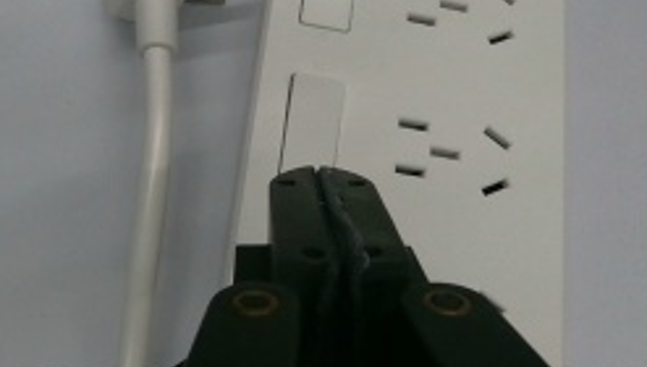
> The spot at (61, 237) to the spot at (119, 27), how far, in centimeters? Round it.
Around 7 cm.
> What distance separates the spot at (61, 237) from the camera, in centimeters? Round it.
Around 15 cm.
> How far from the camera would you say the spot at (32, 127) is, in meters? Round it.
Around 0.15 m.
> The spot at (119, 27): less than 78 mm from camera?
No.
